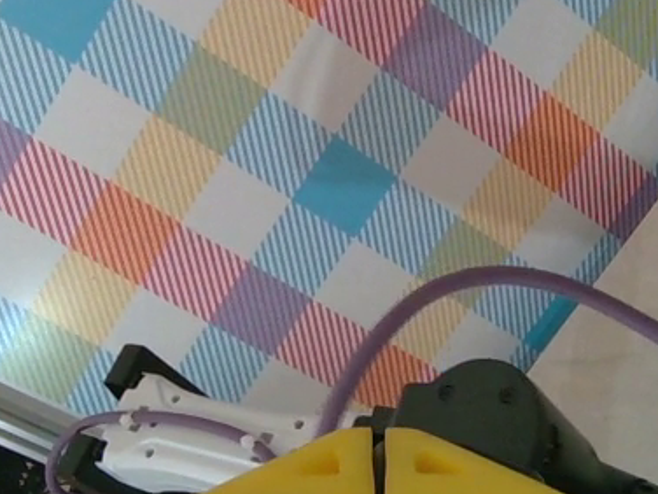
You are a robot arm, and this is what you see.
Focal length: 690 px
viewer distance to the surface at (149,49) (cm)	69.7
greater camera distance (the surface at (77,139), the surface at (632,438))	surface at (77,139)
point-to-point distance the surface at (149,49)–the surface at (461,167) (cm)	35.8
nearer to lens (the surface at (207,32) / the surface at (102,416))	surface at (102,416)
